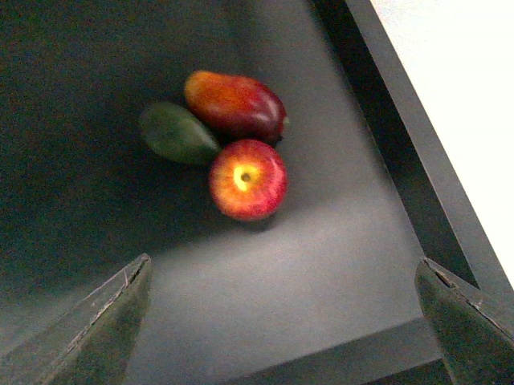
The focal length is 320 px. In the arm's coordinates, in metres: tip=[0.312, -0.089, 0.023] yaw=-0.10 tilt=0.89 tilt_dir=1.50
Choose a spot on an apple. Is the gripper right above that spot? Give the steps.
Apple: at (246, 176)
Spot straight below the gripper: (269, 303)
Offset right in the image ~ -0.023 m
Offset up in the image ~ 0.106 m
Image right, in the arm's axes = (cos(yaw), sin(yaw)) = (cos(-0.10), sin(-0.10)) = (0.995, -0.100)
Image up, in the arm's axes = (-sin(yaw), cos(yaw)) = (0.100, 0.995)
Move = offset right * image right + offset up * image up = -0.023 * (0.995, -0.100) + 0.106 * (0.100, 0.995) = (-0.012, 0.108) m
Target = tip + move = (0.312, -0.089) + (-0.012, 0.108) = (0.300, 0.019) m
Length of the move = sqrt((-0.012)**2 + 0.108**2) = 0.109 m
Lined up (within 0.02 m)? 0.109 >= 0.02, so no
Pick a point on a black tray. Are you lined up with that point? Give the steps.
Black tray: at (249, 300)
Spot straight below the gripper: (269, 303)
Offset right in the image ~ -0.020 m
Offset up in the image ~ 0.003 m
Image right, in the arm's axes = (cos(yaw), sin(yaw)) = (cos(-0.10), sin(-0.10)) = (0.995, -0.100)
Image up, in the arm's axes = (-sin(yaw), cos(yaw)) = (0.100, 0.995)
Move = offset right * image right + offset up * image up = -0.020 * (0.995, -0.100) + 0.003 * (0.100, 0.995) = (-0.020, 0.005) m
Target = tip + move = (0.312, -0.089) + (-0.020, 0.005) = (0.292, -0.084) m
Length of the move = sqrt((-0.020)**2 + 0.005**2) = 0.021 m
Lined up (within 0.02 m)? 0.021 >= 0.02, so no
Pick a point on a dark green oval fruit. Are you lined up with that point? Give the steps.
Dark green oval fruit: at (175, 135)
Spot straight below the gripper: (269, 303)
Offset right in the image ~ -0.096 m
Offset up in the image ~ 0.155 m
Image right, in the arm's axes = (cos(yaw), sin(yaw)) = (cos(-0.10), sin(-0.10)) = (0.995, -0.100)
Image up, in the arm's axes = (-sin(yaw), cos(yaw)) = (0.100, 0.995)
Move = offset right * image right + offset up * image up = -0.096 * (0.995, -0.100) + 0.155 * (0.100, 0.995) = (-0.080, 0.164) m
Target = tip + move = (0.312, -0.089) + (-0.080, 0.164) = (0.232, 0.075) m
Length of the move = sqrt((-0.080)**2 + 0.164**2) = 0.182 m
Lined up (within 0.02 m)? 0.182 >= 0.02, so no
